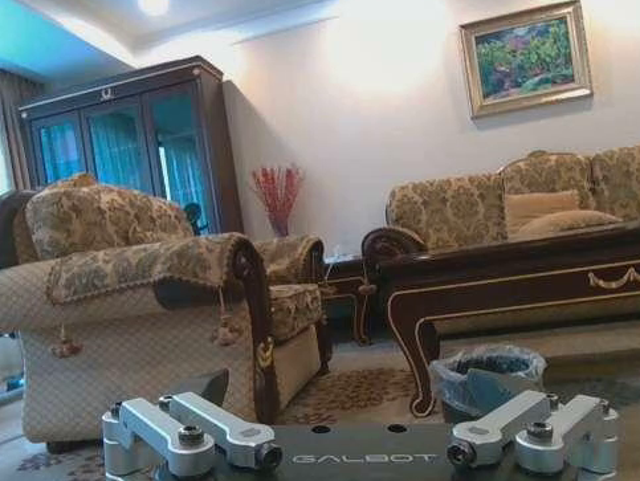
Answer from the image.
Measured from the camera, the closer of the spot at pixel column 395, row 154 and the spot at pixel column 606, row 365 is the spot at pixel column 606, row 365.
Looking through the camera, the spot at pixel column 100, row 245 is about 1.90 m away.
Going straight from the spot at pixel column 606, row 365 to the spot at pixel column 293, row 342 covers 1.19 m.
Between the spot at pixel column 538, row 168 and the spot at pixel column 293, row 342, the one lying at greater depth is the spot at pixel column 538, row 168.
